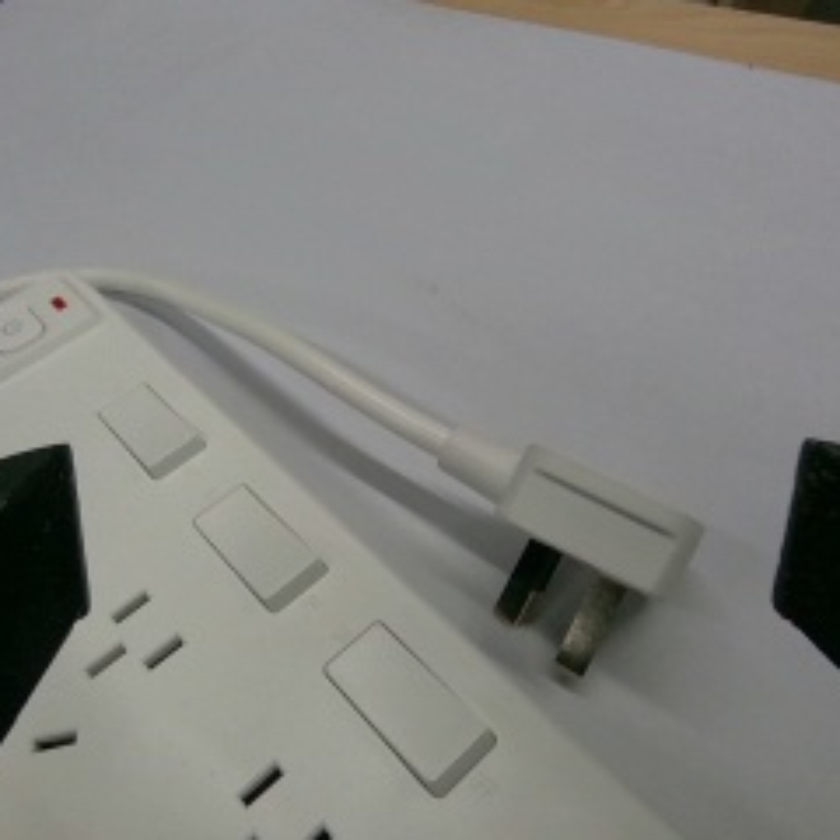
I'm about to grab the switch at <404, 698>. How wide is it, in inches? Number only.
0.5
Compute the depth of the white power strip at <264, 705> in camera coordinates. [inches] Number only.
5.1
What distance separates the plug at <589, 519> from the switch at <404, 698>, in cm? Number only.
4.5
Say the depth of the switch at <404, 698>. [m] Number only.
0.128
